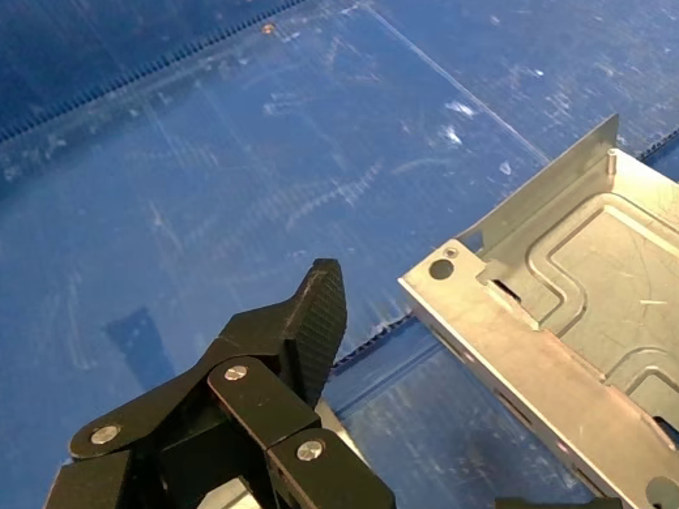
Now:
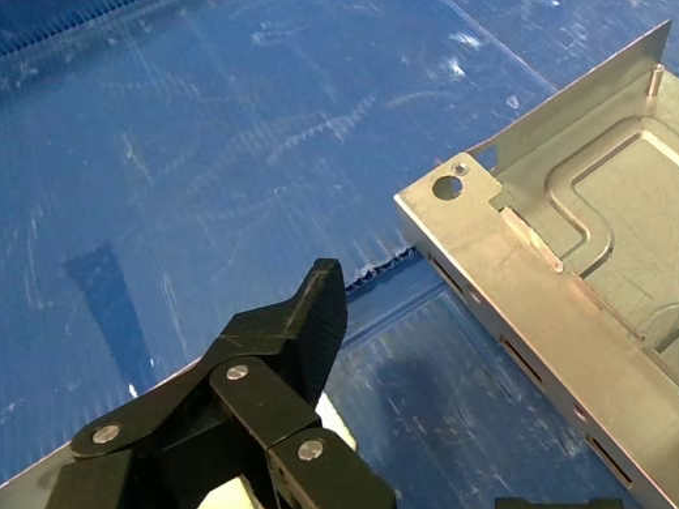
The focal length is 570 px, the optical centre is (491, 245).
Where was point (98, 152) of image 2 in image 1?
[128, 220]
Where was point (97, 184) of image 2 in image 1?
[129, 251]
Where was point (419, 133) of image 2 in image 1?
[423, 198]
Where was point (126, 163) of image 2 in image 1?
[154, 230]
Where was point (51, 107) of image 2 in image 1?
[80, 177]
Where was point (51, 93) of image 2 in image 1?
[79, 164]
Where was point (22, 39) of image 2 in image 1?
[49, 113]
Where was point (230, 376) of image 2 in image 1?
on the gripper
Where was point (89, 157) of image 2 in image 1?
[120, 225]
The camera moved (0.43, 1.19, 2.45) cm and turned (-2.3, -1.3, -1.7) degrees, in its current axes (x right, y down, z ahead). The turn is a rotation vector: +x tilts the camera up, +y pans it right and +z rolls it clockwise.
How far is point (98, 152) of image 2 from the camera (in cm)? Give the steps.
Same point in image 1: (128, 220)
Lens distortion: small
With the camera's turn undone = (128, 220) rotated by (2.3, 1.3, 1.7) degrees = (146, 187)
Disparity in x = 146 - 98 = 48 px
Pixels from centre = 146 - 491 = -345 px
Depth = (focal length * move right - pixels from centre * move ahead) / disparity = (570 * 0.43 - (-345) * 2.45) / 48 = (245.1 - (-845.25)) / 48 = 1090.35 / 48 = 22.7 cm
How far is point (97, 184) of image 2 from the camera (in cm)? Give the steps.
Same point in image 1: (129, 251)
Lens distortion: small
With the camera's turn undone = (129, 251) rotated by (2.3, 1.3, 1.7) degrees = (147, 218)
Disparity in x = 147 - 97 = 50 px
Pixels from centre = 147 - 491 = -344 px
Depth = (focal length * move right - pixels from centre * move ahead) / disparity = (570 * 0.43 - (-344) * 2.45) / 50 = (245.1 - (-842.8)) / 50 = 1087.9 / 50 = 21.8 cm
